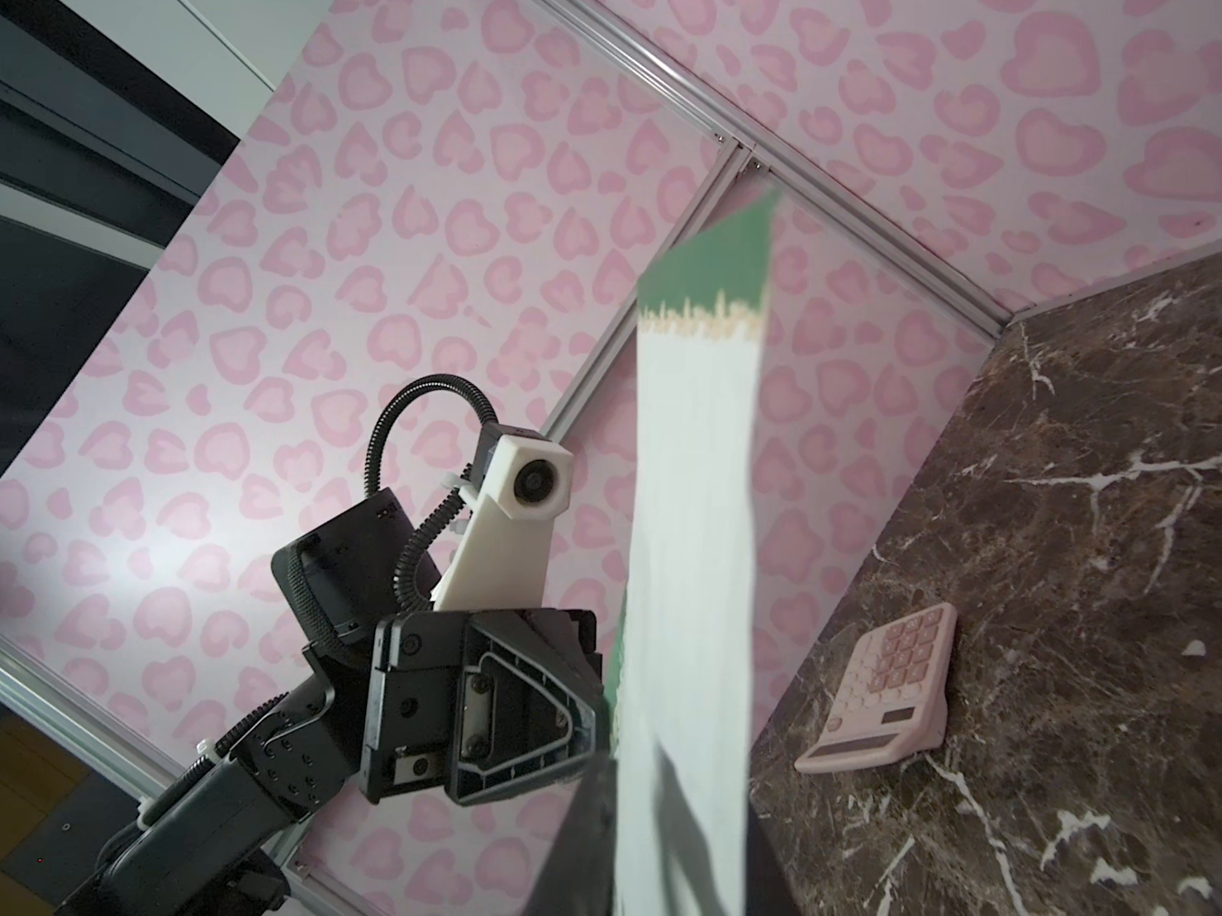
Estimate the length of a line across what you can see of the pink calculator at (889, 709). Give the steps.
Real size ≈ 14.2 cm
Edges: (860, 767), (945, 603)
Size in the image = √((945 - 860)² + (767 - 603)²) = 185 px
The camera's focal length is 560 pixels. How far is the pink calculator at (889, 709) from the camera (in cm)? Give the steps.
Distance from the camera = focal length × real size / size in the image = 560 × 14.2 / 185 = 43.0 cm
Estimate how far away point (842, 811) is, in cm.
43.8
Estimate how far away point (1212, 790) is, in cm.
24.3
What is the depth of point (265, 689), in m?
0.701
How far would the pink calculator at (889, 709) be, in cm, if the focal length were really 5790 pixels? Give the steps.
Distance from the camera = focal length × real size / size in the image = 5790 × 14.2 / 185 = 444.4 cm
